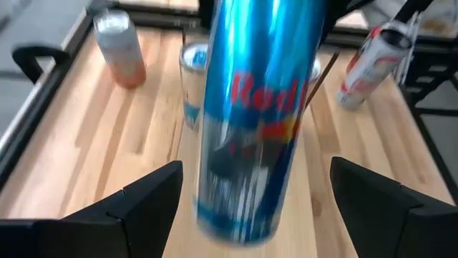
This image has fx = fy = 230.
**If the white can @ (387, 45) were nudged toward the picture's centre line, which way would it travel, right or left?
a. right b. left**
b

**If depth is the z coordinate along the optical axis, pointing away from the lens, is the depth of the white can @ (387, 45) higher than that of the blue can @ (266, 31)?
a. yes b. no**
a

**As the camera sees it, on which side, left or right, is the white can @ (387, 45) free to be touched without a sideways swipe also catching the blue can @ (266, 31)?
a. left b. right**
b

